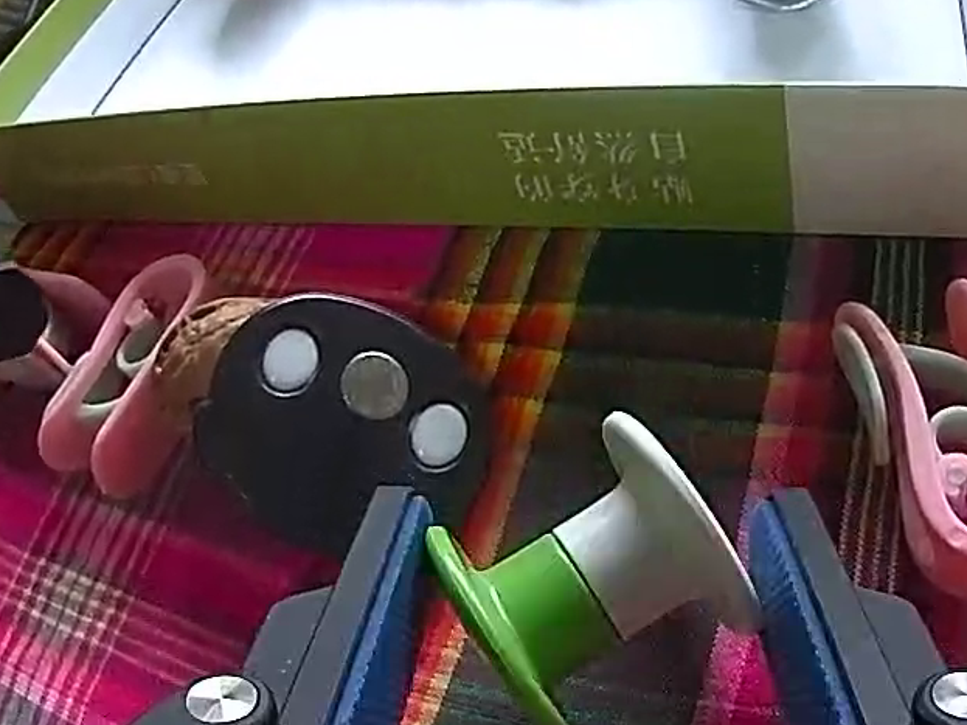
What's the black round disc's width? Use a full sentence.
The estimated width of the black round disc is 4.5 cm.
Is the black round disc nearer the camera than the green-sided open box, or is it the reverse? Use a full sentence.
Measured from the camera, the closer of the black round disc and the green-sided open box is the black round disc.
